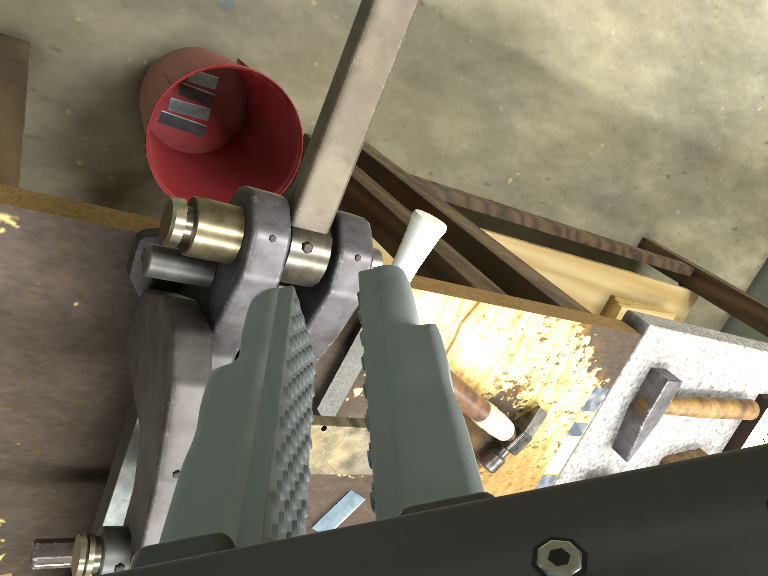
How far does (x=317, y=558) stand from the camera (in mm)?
62

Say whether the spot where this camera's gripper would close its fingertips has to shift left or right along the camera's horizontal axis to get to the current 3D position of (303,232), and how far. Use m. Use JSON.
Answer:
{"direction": "left", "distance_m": 0.032}

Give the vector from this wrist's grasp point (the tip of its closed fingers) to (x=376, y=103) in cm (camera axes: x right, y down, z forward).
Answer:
(0.7, -10.0, 18.0)

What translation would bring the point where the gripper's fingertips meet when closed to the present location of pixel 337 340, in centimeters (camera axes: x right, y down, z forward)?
(-2.5, 3.5, 35.8)

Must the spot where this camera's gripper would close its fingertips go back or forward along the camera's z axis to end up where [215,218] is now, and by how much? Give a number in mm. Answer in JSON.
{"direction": "forward", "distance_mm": 173}

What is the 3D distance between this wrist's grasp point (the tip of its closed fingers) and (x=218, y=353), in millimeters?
232

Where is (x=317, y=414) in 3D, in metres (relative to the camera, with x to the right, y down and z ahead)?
(-0.041, 0.078, 0.405)

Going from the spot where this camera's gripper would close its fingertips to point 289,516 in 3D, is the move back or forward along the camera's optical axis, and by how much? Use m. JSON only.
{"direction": "back", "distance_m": 0.054}

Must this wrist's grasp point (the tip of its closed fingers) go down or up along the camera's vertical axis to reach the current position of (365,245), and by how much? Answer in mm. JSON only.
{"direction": "up", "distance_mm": 30}

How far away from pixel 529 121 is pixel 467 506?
157.4cm

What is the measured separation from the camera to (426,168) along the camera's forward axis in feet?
4.885

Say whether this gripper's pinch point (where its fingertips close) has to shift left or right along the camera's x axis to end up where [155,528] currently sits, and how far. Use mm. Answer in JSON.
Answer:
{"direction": "left", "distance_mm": 100}

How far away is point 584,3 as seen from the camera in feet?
4.775

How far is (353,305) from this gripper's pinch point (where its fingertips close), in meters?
0.215

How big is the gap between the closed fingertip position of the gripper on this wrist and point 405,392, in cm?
5.2

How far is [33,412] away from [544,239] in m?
1.484

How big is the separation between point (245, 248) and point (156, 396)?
0.296 ft

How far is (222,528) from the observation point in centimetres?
8.5

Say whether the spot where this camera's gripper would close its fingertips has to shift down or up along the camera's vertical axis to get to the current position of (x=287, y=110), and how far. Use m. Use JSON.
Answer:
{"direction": "up", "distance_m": 0.290}

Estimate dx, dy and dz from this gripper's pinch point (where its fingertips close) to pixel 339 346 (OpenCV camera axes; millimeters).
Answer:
(-24, 40, 362)
